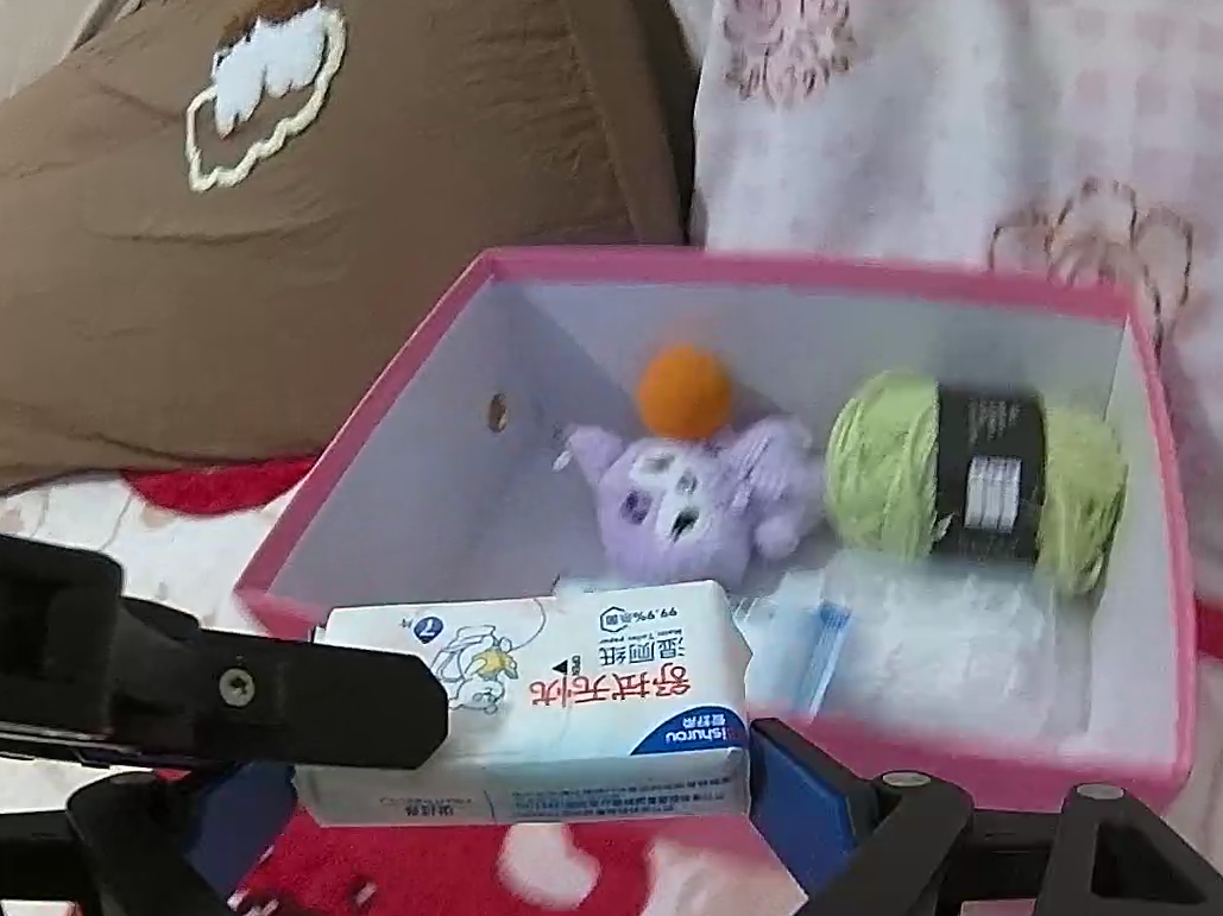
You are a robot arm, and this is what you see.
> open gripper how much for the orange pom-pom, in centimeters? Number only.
4.4
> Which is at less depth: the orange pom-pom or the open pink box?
open pink box
